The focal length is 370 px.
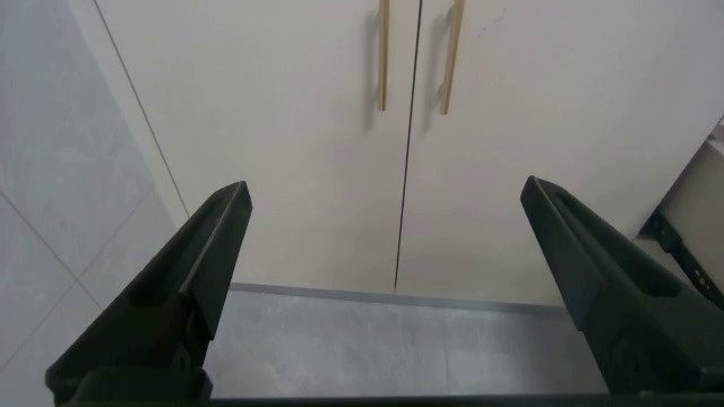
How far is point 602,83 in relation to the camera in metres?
0.438

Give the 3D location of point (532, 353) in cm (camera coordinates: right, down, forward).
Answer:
(38.0, 32.1, 80.2)

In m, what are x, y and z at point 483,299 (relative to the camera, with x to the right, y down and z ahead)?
(0.258, 0.190, 0.761)

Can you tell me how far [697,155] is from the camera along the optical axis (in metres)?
0.505

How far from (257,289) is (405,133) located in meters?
0.578

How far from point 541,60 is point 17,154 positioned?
59.6cm

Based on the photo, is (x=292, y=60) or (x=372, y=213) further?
(x=372, y=213)

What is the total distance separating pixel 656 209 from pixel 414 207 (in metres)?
0.384

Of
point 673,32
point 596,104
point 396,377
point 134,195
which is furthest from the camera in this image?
point 396,377

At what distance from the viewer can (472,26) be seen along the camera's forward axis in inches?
16.15

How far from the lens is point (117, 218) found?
21.76 inches

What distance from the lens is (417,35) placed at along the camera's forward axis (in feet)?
1.399

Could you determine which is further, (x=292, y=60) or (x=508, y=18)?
(x=292, y=60)

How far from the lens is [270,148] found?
555 millimetres

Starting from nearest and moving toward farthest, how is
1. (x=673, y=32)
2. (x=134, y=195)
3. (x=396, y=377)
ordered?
(x=673, y=32) → (x=134, y=195) → (x=396, y=377)

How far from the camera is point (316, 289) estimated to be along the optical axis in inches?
34.45

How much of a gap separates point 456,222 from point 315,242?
259 mm

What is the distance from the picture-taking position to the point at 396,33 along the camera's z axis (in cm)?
42.3

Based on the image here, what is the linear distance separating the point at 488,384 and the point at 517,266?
0.884ft

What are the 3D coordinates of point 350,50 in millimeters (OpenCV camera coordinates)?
(-10, -187, 442)

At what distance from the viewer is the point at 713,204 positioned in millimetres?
477

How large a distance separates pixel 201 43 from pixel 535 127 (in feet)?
1.443
